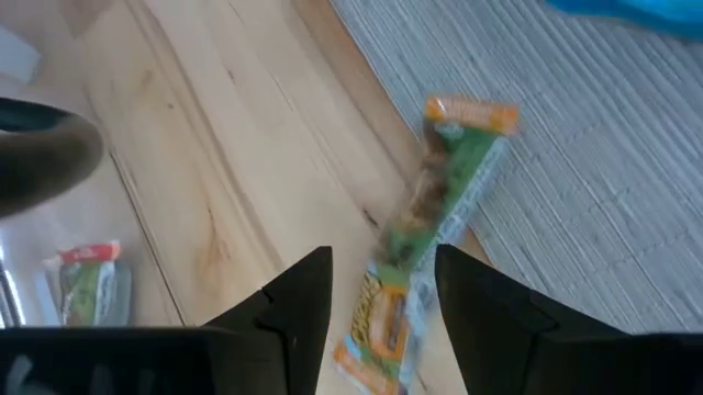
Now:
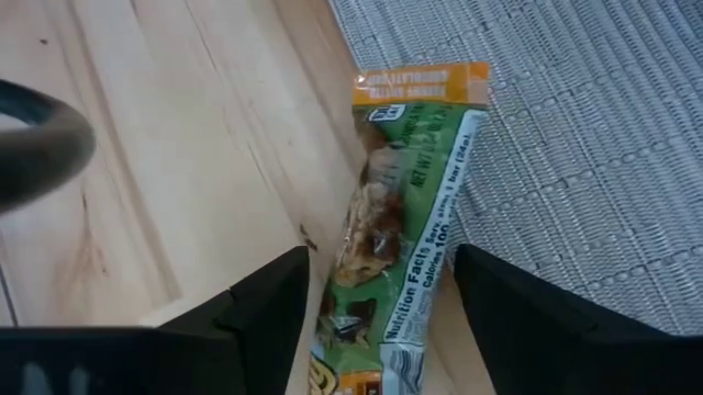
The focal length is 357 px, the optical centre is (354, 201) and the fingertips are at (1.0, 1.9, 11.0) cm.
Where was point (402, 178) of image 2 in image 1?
[448, 171]
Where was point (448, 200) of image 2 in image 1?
[474, 190]
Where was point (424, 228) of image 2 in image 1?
[455, 204]
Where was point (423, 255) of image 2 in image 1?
[450, 222]
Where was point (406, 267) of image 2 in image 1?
[438, 227]
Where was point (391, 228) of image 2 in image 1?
[433, 204]
